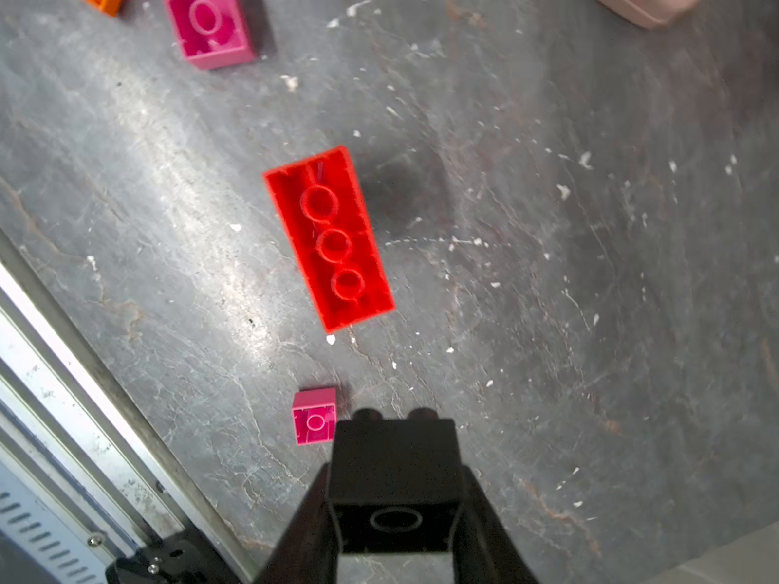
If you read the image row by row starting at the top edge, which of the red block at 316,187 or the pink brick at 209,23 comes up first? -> the pink brick
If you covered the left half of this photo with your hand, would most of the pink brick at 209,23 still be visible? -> no
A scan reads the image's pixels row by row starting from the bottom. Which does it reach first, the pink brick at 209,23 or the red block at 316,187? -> the red block
